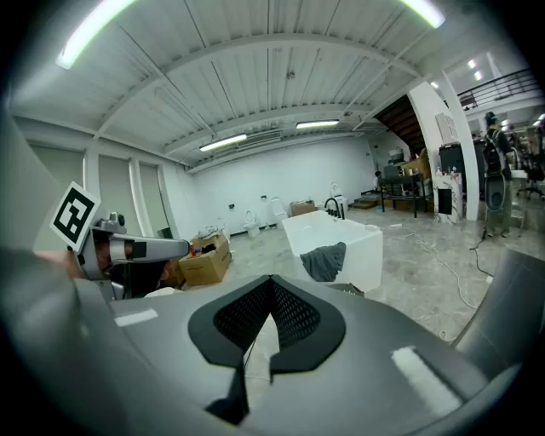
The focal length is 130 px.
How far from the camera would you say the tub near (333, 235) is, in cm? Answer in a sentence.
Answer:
From the lens, the tub near (333, 235) is about 157.4 cm away.
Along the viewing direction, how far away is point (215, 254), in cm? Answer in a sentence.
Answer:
The camera sees point (215, 254) at a depth of 181.1 cm.
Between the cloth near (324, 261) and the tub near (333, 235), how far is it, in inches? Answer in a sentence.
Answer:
The real-world distance between the tub near (333, 235) and the cloth near (324, 261) is approximately 34.9 in.
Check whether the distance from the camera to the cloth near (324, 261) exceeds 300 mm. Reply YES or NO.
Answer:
YES.
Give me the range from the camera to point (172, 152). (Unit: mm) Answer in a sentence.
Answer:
In camera coordinates, point (172, 152) has a depth of 2693 mm.
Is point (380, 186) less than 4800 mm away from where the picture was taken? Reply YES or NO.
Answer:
YES.
